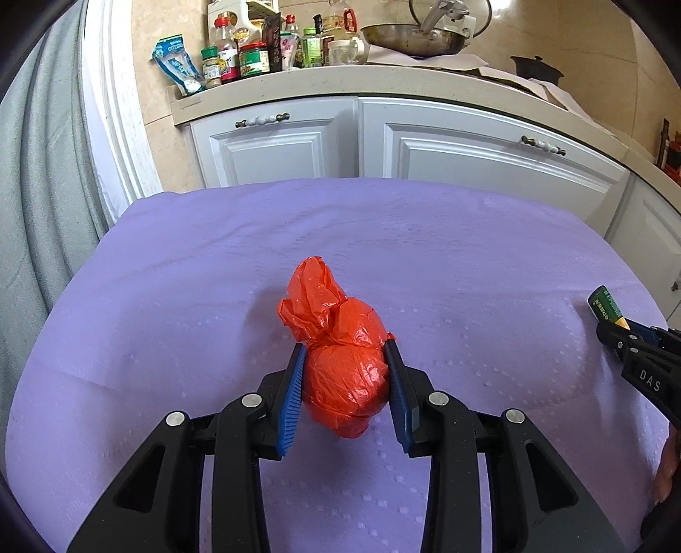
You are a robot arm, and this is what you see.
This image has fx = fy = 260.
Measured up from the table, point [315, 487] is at 0.00m.
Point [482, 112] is 0.10m above the table.
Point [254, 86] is 0.14m above the table.
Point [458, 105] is 0.10m above the table.
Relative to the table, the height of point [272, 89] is 0.13m.
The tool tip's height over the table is 0.02m.
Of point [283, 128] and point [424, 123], point [424, 123] is higher.
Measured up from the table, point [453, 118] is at 0.07m.
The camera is 0.14m above the table.
